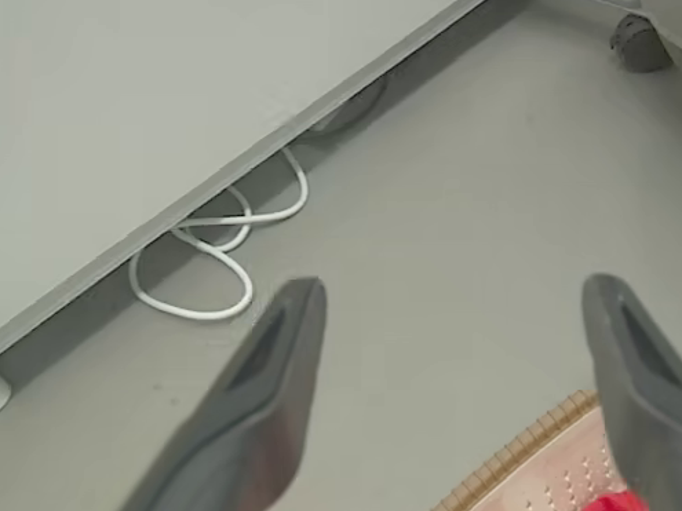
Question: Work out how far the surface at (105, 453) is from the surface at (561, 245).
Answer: They're about 41.4 centimetres apart.

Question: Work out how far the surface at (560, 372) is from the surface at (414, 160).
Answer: They're about 28.0 centimetres apart.

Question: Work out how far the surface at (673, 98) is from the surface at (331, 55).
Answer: They're about 33.1 centimetres apart.

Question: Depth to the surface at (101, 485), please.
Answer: Around 57.5 centimetres.

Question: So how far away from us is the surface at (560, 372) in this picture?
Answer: Depth: 48.7 centimetres.

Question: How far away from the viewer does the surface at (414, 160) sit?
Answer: About 67.8 centimetres.

